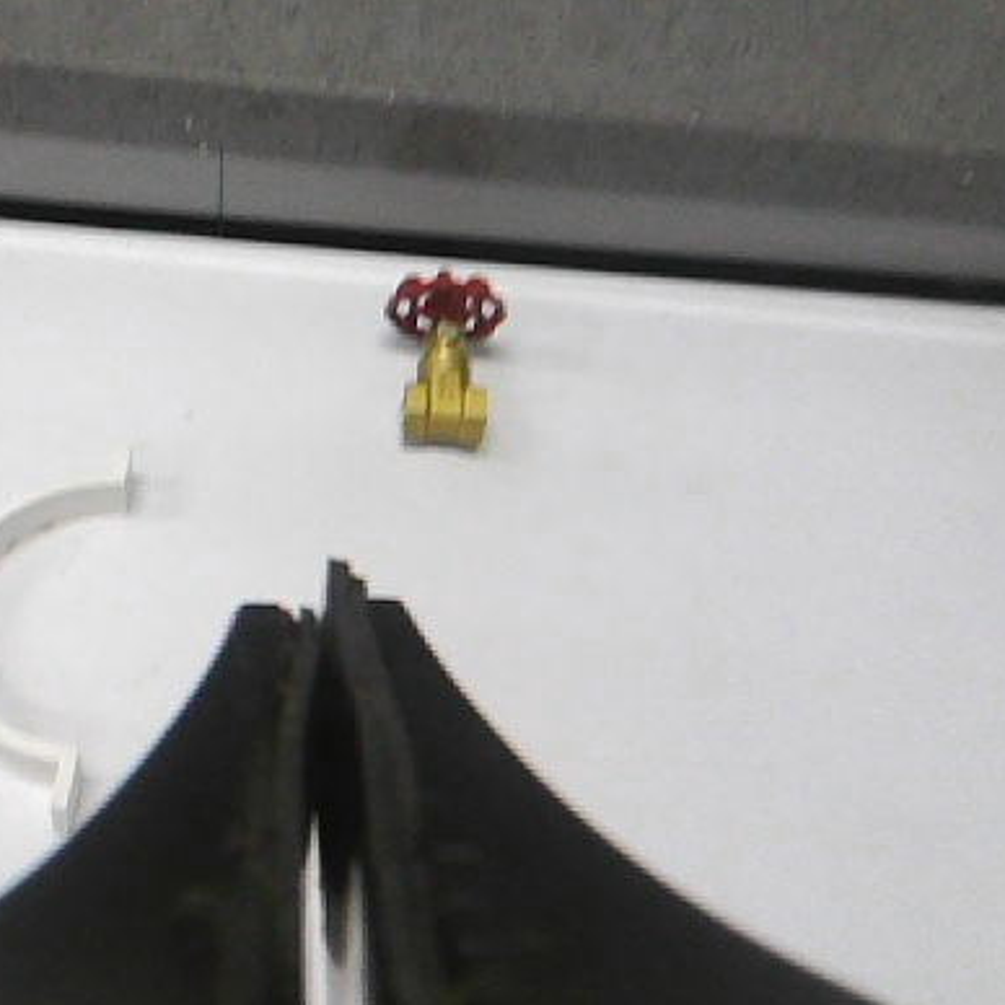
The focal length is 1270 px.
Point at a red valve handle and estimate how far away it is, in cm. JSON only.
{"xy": [464, 301], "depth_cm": 54.4}
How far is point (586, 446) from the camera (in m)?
0.538
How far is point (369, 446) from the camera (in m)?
0.531
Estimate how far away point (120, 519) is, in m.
0.499
